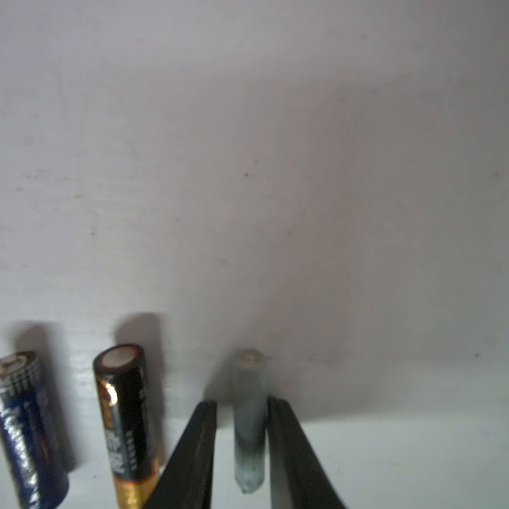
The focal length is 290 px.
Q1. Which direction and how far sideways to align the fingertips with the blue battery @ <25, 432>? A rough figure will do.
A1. left by 6 centimetres

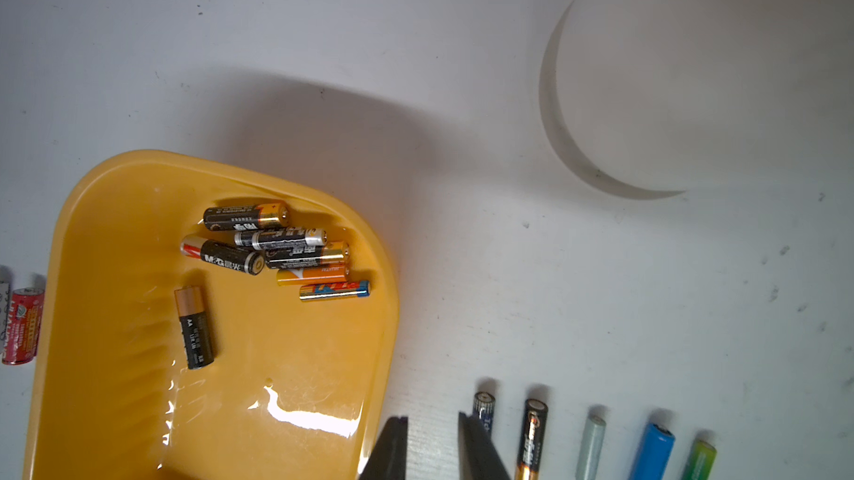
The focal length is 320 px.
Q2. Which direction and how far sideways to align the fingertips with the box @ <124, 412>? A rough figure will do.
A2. left by 18 centimetres

